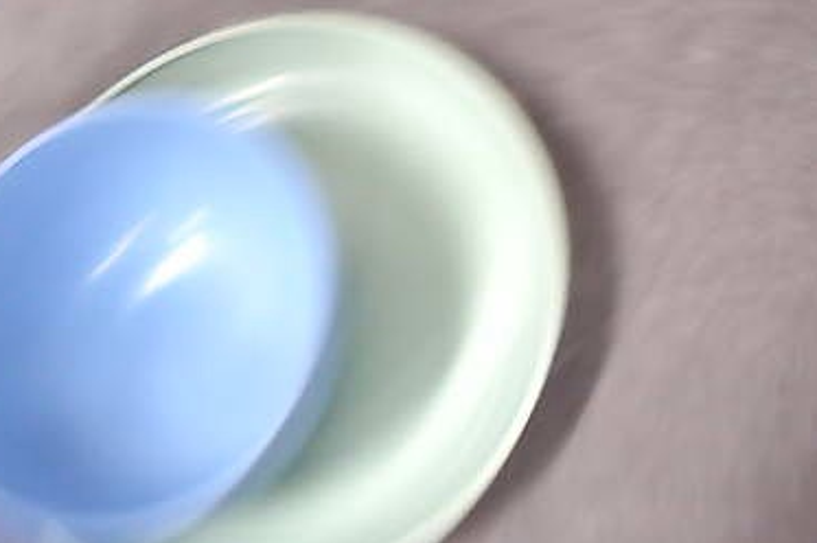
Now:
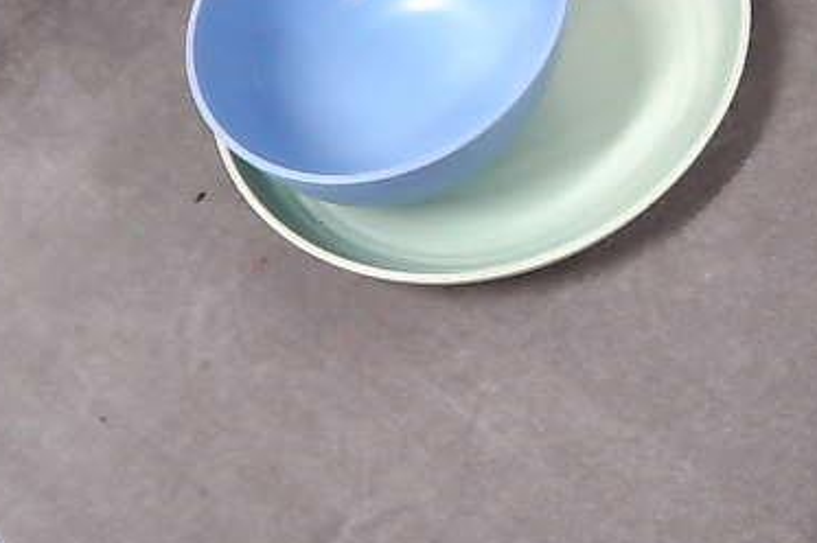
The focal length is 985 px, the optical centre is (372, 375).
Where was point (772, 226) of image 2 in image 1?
[651, 455]
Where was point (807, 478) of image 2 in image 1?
out of view
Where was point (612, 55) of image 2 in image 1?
[422, 271]
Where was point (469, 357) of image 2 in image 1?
out of view
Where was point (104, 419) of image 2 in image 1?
out of view
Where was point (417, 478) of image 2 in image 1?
out of view
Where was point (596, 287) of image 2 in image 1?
out of view
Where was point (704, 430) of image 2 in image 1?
out of view
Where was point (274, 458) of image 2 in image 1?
out of view
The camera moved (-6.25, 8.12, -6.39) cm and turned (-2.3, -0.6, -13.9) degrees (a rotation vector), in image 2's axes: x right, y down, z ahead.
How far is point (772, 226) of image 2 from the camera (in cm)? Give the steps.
Same point in image 1: (651, 455)
Lens distortion: small
With the camera's turn undone = (651, 455) rotated by (2.3, 0.6, 13.9) degrees = (638, 482)
Parallax in y = 482 − 226 = 256 px
Pixels from centre = 482 − 375 = 107 px
Depth = (focal length × move down − pixels from centre × move ahead) / parallax = (985 × 8.12 − 107 × (-6.39)) / 256 = (7998.2 − (-683.73)) / 256 = 8681.93 / 256 = 33.9 cm
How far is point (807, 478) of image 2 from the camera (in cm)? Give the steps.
Same point in image 1: out of view, so can't triangulate
Depth ≈ 30.8 cm
